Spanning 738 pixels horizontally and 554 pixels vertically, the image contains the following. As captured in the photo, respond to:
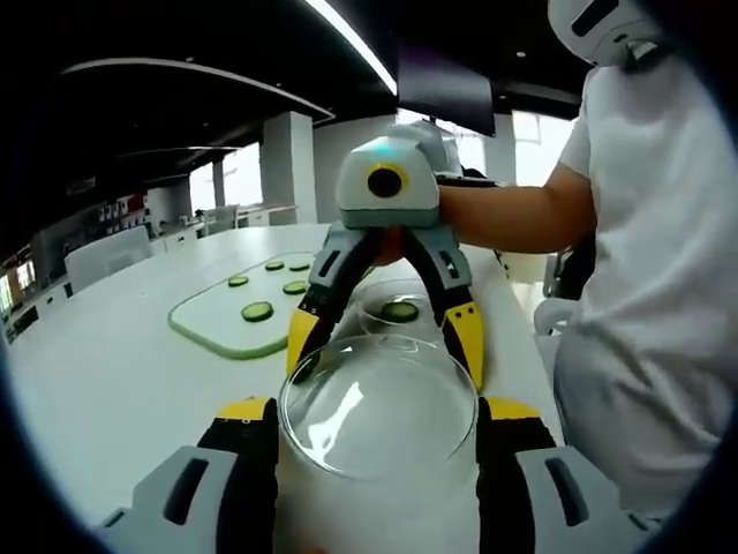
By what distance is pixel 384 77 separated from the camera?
8.111ft

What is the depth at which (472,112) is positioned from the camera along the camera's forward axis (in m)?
0.838

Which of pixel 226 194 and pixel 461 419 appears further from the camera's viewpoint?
pixel 226 194

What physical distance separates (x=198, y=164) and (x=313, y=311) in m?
7.470

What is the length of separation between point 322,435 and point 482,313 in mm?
183

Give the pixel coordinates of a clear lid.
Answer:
(378,406)

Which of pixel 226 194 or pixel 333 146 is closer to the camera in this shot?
pixel 333 146

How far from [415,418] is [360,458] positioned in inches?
1.53

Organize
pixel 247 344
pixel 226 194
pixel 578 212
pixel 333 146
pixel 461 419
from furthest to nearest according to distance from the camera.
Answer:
pixel 226 194, pixel 333 146, pixel 578 212, pixel 247 344, pixel 461 419

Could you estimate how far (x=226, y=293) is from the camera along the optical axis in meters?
0.279

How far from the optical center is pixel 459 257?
0.163 metres

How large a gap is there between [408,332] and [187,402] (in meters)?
0.182

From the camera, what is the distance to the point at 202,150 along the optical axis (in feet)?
13.829

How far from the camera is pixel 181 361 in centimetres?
15.0

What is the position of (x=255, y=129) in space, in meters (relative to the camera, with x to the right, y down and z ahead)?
(-2.590, -3.219, 4.012)

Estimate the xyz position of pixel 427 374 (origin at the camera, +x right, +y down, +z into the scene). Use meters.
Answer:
(0.034, 0.062, 0.152)

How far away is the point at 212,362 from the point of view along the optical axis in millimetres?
156

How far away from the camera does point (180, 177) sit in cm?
470.9
